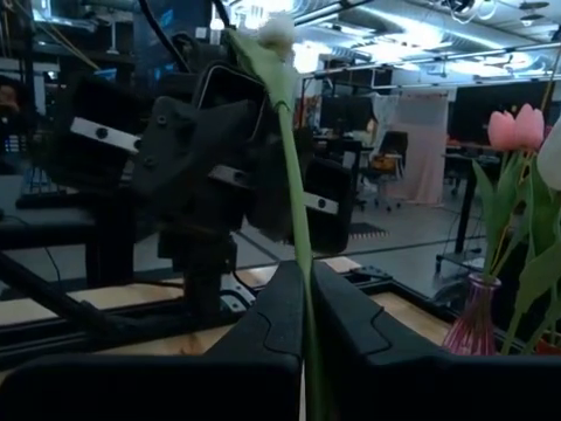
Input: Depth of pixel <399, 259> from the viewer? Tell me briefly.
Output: Seen from the camera, pixel <399, 259> lies at a depth of 334.4 cm.
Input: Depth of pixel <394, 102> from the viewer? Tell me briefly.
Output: Seen from the camera, pixel <394, 102> lies at a depth of 528.0 cm.
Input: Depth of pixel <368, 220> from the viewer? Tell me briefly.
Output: Seen from the camera, pixel <368, 220> lies at a depth of 458.0 cm.
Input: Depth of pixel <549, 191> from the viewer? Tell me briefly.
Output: Seen from the camera, pixel <549, 191> lies at a depth of 24.1 cm.
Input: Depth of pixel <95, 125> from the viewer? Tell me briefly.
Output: Seen from the camera, pixel <95, 125> lies at a depth of 20.2 cm.
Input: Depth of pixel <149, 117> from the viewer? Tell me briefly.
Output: Seen from the camera, pixel <149, 117> lies at a depth of 22.4 cm.
